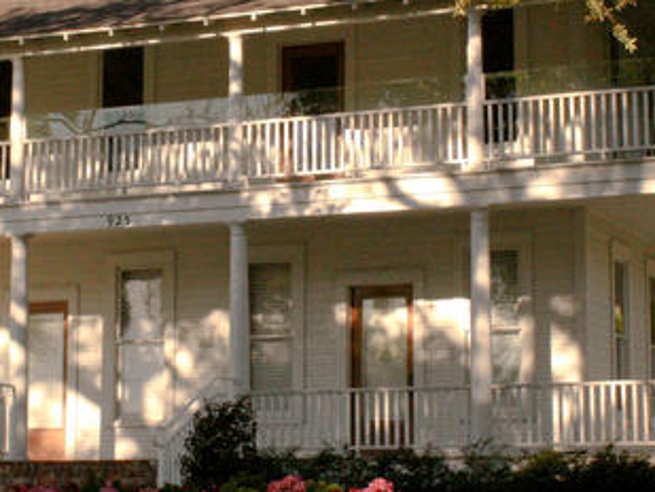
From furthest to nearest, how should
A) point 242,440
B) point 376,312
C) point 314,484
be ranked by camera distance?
point 376,312
point 242,440
point 314,484

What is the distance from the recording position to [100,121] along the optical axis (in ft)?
78.1

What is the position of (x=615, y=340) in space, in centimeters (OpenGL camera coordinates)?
(396, -129, -2240)

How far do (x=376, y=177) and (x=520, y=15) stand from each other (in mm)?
3198

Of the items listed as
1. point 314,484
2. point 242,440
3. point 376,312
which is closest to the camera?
point 314,484

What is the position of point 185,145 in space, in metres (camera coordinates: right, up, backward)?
(-1.94, 1.38, -21.97)

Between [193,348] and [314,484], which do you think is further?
[193,348]

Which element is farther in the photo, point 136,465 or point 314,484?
point 136,465

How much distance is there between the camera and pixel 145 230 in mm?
23944

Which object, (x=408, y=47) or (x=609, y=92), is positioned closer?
(x=609, y=92)

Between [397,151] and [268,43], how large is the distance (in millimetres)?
3472

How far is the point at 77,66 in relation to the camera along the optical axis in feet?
80.8

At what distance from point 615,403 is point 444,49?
5964 mm

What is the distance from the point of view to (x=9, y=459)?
21.9m

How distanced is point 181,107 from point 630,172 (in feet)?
23.0

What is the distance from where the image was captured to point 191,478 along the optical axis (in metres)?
18.7

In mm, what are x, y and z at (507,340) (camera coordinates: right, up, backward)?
(2423, -1269, -21892)

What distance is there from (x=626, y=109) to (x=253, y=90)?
622cm

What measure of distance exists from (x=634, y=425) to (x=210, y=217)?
6139mm

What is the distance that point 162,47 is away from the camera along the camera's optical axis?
954 inches

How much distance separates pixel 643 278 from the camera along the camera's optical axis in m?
23.7

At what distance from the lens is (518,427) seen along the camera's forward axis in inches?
797

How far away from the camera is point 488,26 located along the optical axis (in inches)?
875
